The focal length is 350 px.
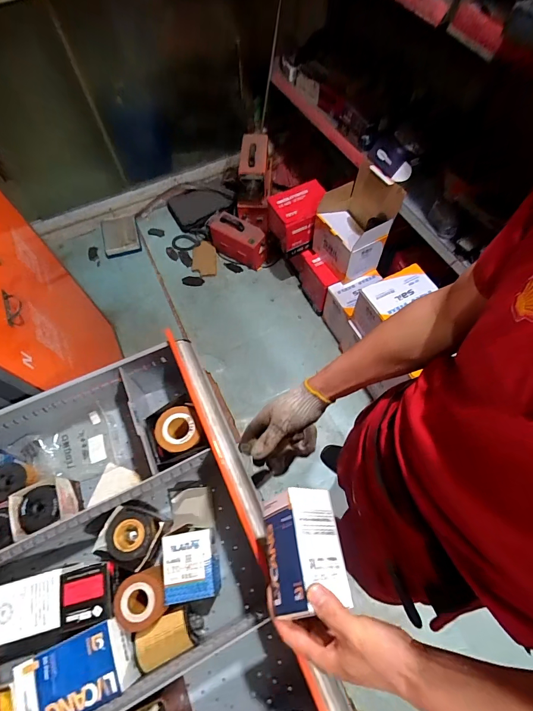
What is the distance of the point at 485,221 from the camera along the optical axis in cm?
116.3

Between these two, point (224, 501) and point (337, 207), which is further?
point (337, 207)

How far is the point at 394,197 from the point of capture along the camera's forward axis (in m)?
1.345

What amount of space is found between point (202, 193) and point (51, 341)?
5.107 ft

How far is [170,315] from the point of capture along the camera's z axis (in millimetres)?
1871

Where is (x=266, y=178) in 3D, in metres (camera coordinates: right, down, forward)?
(-0.001, -0.876, 1.757)

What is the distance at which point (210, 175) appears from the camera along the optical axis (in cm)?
214.2

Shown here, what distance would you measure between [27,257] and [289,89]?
1496mm

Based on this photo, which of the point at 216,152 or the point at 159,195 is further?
the point at 216,152

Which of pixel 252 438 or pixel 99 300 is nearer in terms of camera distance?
pixel 252 438

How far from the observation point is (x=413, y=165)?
51.16 inches

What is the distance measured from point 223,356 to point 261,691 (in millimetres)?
1301

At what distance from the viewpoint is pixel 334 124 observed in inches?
59.15

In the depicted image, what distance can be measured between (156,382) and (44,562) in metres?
0.360

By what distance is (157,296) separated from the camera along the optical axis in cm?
186.1

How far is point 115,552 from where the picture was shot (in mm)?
542

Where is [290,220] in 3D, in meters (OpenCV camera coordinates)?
(0.106, -0.595, 1.559)

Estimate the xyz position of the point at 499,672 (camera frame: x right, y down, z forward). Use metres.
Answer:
(0.237, 0.322, 0.361)

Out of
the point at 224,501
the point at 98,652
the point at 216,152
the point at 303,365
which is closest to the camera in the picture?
the point at 98,652

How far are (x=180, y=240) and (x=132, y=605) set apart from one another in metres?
1.856

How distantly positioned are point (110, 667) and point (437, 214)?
1.428m

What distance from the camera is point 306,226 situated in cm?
159.3

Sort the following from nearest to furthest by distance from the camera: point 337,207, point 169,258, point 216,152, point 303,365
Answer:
point 337,207, point 303,365, point 169,258, point 216,152
